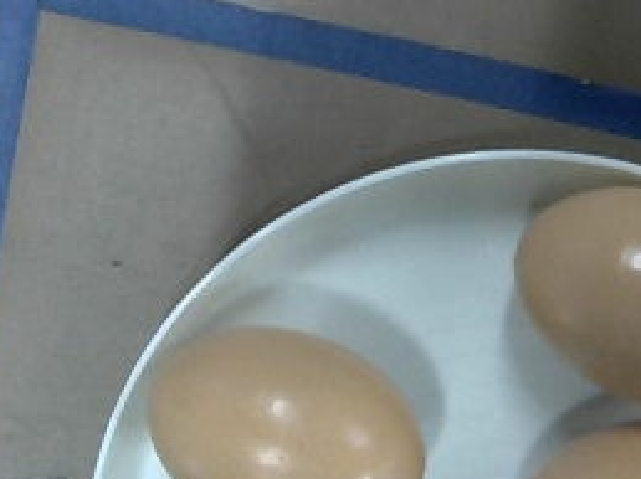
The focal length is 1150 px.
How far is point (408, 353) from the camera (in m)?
0.254
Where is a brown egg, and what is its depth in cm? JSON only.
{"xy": [281, 430], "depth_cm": 22.4}
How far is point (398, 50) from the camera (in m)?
0.247
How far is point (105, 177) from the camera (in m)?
0.256
